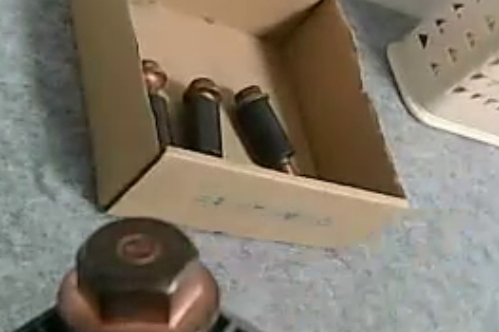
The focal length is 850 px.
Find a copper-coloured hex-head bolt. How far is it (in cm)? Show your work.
Pixel: (137, 293)
Edges: (78, 256), (212, 323)
Size in the image = sqrt((212 - 78)^2 + (323 - 256)^2) = 150 px
Physical size: about 2.1 cm
Depth = focal length * physical size / size in the image = 850 * 2.1 / 150 = 11.9 cm
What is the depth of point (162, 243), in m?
0.121
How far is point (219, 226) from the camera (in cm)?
41.0
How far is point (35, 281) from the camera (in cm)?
34.2
